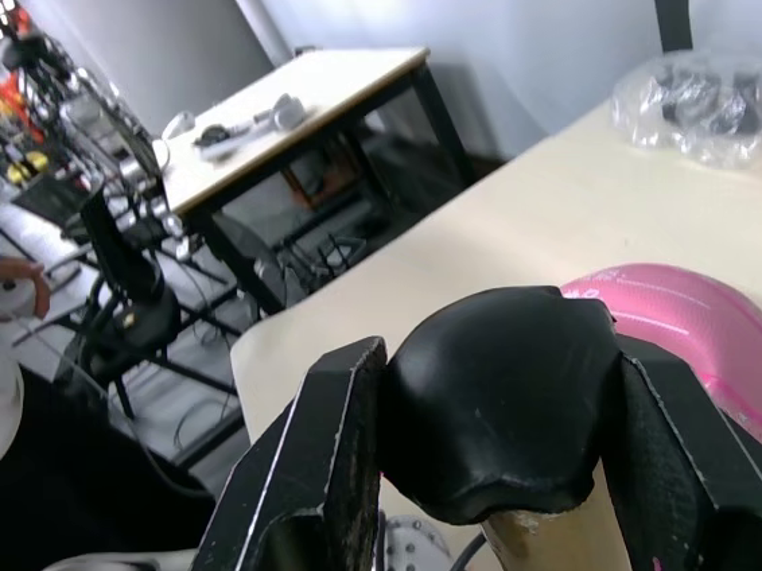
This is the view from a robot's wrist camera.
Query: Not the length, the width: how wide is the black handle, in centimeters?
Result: 3.8
